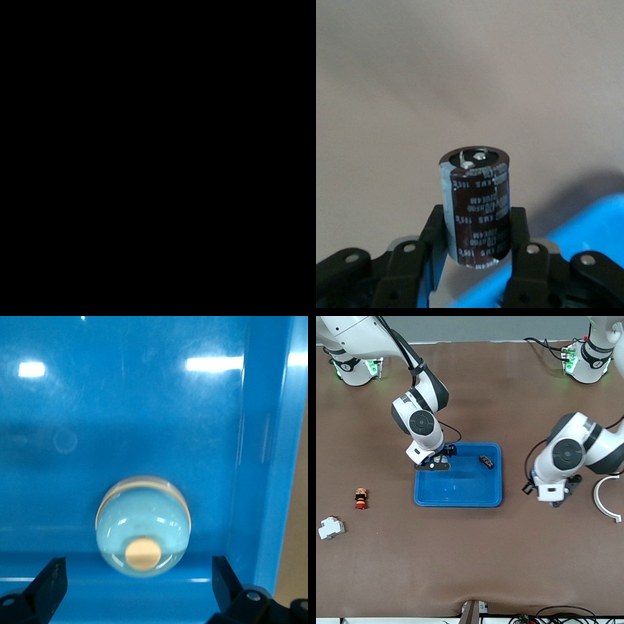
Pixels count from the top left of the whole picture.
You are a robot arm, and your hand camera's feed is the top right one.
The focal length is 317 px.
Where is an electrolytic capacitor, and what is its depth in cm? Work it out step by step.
Pixel: (475, 204)
Edge pixels: (473, 146), (477, 268)
Size in pixels = √((477 − 473)² + (268 − 146)²) = 122 px
Real size ≈ 5.2 cm
Distance from the camera = focal length × real size / size in pixels = 317 × 5.2 / 122 = 13.5 cm
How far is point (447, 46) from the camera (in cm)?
26.4
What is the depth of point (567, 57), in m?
0.257
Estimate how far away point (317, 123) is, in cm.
29.4
